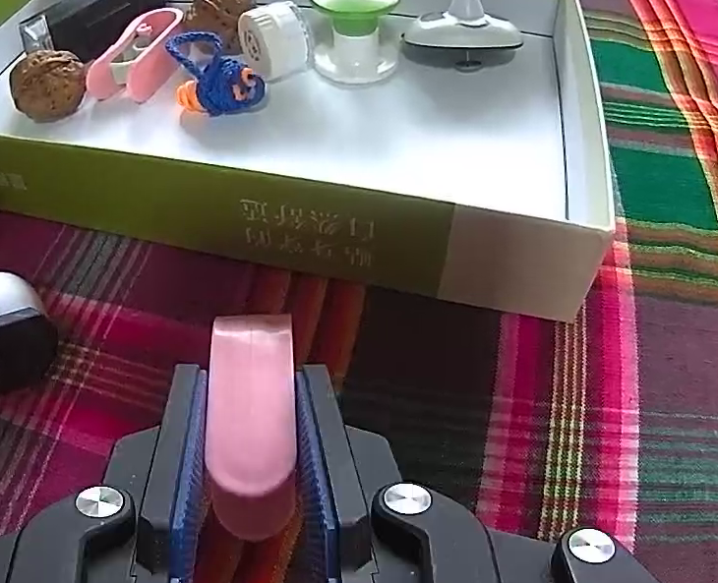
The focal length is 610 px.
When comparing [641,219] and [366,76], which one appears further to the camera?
[366,76]

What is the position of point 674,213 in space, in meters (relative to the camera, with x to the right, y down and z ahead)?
(0.105, -0.022, 0.180)

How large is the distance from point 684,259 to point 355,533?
5.58 inches

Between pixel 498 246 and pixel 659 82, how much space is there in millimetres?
150

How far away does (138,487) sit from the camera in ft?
0.274

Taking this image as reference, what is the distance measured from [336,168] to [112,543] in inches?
5.47

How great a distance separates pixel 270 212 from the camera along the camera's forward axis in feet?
0.477

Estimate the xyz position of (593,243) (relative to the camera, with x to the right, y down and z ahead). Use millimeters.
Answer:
(54, -10, 130)

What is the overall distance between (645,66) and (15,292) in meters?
0.253

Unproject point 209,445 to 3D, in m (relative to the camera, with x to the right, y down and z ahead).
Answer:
(-0.027, 0.029, 0.107)

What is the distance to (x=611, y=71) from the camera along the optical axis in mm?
227

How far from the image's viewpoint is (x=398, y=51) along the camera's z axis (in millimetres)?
226

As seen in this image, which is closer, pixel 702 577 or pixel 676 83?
pixel 702 577

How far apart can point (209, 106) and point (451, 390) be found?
12.5 cm

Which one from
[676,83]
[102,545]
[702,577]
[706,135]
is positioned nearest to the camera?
[102,545]

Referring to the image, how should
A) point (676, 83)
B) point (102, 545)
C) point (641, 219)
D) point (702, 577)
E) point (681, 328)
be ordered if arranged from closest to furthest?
point (102, 545) < point (702, 577) < point (681, 328) < point (641, 219) < point (676, 83)

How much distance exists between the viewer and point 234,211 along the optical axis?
14.8 centimetres

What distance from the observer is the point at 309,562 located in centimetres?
12.0

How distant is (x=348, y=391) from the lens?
14.5cm

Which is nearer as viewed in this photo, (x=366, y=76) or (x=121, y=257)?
(x=121, y=257)

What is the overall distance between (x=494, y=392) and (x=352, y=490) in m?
0.069

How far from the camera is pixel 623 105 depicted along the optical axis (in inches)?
8.38

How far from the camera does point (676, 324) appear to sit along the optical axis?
15.5 cm
